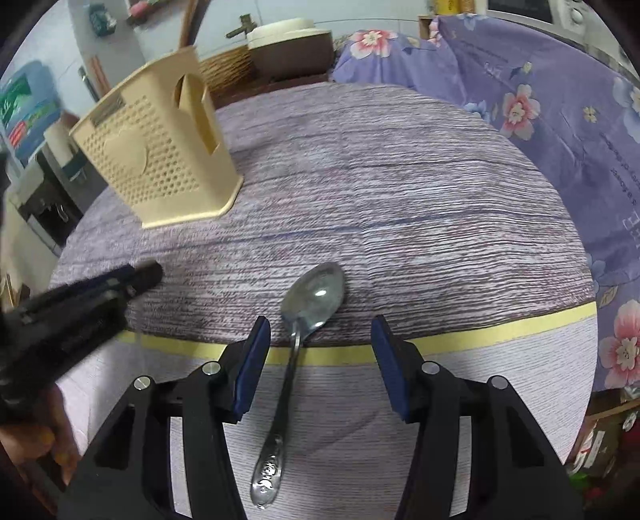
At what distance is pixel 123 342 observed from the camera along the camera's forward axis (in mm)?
151

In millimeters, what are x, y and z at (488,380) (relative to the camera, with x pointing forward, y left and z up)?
(63, -58, -42)

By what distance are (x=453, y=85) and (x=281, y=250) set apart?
78.9cm

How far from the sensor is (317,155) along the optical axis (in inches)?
9.65

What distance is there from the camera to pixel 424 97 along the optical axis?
30.5 centimetres

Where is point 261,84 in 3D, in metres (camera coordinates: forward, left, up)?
(0.571, 0.171, 0.508)

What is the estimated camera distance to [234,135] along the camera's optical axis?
330mm

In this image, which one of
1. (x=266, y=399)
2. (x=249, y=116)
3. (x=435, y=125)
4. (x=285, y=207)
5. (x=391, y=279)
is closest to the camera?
(x=266, y=399)

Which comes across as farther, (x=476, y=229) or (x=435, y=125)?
(x=435, y=125)

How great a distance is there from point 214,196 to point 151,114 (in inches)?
3.82

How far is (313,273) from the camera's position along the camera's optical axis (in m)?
0.153

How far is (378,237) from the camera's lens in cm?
16.8

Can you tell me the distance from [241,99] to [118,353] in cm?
68.0

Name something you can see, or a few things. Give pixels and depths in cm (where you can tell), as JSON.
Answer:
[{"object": "shiny metal spoon", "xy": [308, 303], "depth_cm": 13.9}, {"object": "purple striped cloth", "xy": [400, 180], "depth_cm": 20.2}, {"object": "yellow band", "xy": [499, 327]}]

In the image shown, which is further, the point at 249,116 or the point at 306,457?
the point at 249,116

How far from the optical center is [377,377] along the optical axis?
0.377 ft

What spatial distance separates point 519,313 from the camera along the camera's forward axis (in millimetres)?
111

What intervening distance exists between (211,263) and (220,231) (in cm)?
3.4
